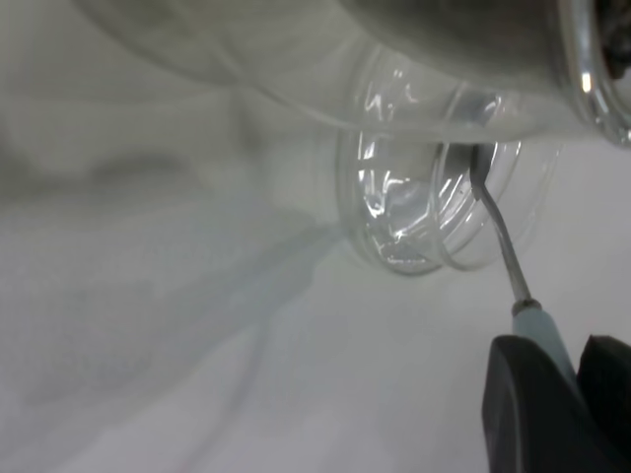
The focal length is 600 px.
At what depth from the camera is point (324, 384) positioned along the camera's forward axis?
8.14 inches

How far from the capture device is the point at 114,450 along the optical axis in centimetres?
15.0

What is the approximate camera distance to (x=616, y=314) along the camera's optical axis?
44.2 cm

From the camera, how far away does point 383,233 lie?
0.655 feet

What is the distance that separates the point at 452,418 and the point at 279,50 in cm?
21.5

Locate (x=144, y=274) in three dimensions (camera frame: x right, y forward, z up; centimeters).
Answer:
(-4.1, 13.8, -0.7)

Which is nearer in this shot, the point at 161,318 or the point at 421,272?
the point at 161,318

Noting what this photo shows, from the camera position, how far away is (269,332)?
0.579ft

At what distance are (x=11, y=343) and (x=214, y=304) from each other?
0.049 meters

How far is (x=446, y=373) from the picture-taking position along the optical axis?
0.274 meters

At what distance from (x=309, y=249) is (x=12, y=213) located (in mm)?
83

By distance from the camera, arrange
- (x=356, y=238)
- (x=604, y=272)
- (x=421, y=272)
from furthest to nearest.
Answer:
(x=604, y=272), (x=421, y=272), (x=356, y=238)

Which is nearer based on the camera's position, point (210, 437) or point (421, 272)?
point (210, 437)

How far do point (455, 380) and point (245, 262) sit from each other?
16.2 centimetres

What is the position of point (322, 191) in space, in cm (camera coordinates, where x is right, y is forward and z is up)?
(0.0, 17.1, 1.5)

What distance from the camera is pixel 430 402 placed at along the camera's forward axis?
0.272 metres

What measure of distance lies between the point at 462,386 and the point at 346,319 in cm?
11.7

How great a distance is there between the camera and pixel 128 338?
0.463 ft

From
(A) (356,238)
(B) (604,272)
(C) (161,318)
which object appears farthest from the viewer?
(B) (604,272)

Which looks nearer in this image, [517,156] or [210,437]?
[210,437]

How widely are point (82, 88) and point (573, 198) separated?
0.848ft

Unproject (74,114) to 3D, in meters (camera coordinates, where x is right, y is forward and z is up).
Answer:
(-0.046, 0.114, 0.024)

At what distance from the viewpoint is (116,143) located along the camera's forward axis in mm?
122
